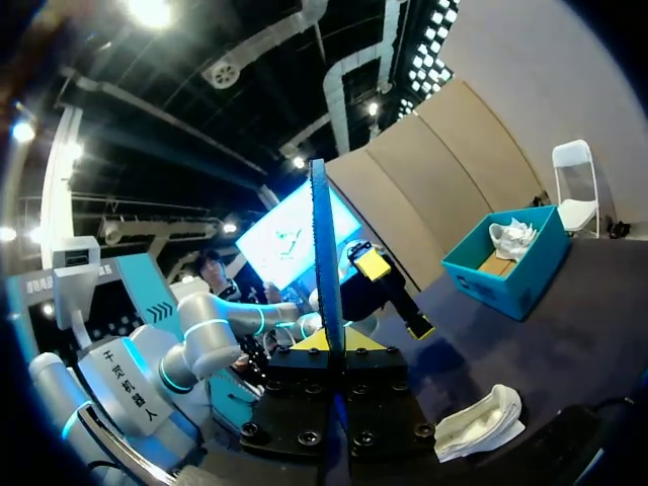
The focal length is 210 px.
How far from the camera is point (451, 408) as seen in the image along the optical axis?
0.317 meters

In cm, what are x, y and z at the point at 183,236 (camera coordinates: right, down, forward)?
(-390.9, -32.2, 434.9)

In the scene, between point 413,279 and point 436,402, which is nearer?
point 436,402

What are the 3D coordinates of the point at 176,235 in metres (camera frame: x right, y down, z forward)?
(-3.996, -0.340, 4.149)

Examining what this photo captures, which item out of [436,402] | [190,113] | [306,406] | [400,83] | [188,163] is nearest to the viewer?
[306,406]

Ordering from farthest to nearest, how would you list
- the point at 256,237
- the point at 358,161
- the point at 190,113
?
the point at 190,113
the point at 358,161
the point at 256,237

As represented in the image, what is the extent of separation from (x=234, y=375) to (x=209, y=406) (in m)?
2.269

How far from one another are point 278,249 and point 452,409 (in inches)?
71.08

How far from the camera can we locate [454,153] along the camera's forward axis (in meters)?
2.053

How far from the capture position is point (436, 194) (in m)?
2.178

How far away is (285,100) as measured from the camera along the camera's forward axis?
11.836 ft

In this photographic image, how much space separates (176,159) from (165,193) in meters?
0.824

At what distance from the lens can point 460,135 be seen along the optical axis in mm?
1936

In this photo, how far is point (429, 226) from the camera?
2248 millimetres

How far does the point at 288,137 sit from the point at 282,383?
18.029 feet

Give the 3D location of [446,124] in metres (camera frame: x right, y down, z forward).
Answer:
(1.256, -1.466, 1.954)

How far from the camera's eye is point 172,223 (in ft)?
12.975

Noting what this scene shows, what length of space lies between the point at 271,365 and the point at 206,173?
16.096 feet

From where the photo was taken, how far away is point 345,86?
398.9 centimetres

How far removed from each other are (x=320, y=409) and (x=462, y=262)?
809 millimetres

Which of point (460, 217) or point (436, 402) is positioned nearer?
point (436, 402)

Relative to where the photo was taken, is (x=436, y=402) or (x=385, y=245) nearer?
(x=436, y=402)

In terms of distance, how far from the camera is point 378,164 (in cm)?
224.5
